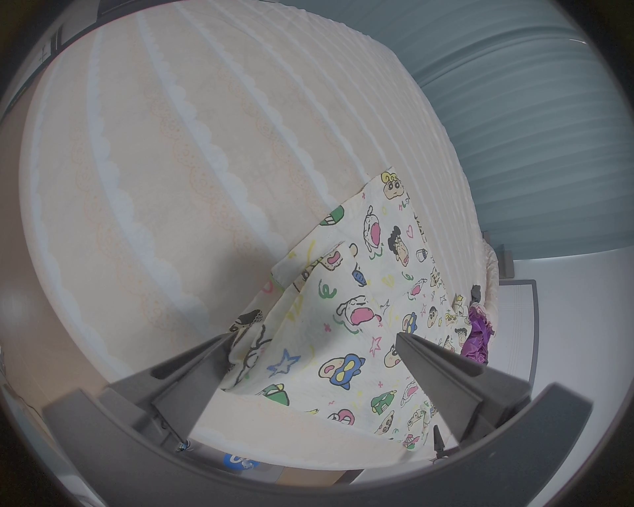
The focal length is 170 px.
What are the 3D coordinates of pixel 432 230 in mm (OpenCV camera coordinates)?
(247, -48, 322)

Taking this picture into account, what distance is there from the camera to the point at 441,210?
1.254 feet

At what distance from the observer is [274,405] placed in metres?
0.112

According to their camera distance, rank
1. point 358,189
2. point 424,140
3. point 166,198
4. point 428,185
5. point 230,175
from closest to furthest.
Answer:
1. point 166,198
2. point 230,175
3. point 358,189
4. point 428,185
5. point 424,140

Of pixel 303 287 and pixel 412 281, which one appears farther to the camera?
pixel 412 281

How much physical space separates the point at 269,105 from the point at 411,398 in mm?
487

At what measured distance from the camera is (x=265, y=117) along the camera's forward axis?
0.137 meters

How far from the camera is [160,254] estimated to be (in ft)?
0.289

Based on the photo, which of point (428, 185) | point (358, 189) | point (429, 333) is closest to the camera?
point (358, 189)

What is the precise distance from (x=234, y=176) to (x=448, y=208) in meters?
0.568

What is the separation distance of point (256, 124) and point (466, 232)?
818 millimetres

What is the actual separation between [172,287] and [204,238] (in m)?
0.040

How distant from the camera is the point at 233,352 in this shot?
3.27 inches

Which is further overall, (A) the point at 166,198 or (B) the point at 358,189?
(B) the point at 358,189

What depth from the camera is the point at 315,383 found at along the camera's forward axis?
128mm

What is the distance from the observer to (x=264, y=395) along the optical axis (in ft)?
0.348

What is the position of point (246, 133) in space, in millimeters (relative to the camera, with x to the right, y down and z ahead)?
(-62, -106, 126)

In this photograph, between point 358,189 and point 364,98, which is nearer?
point 358,189

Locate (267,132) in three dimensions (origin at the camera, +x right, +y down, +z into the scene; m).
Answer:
(-0.046, -0.114, 0.138)

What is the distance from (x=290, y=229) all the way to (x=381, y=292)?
134 millimetres

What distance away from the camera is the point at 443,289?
32.3cm

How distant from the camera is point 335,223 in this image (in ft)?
0.548

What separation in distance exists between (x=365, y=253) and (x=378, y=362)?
134 millimetres
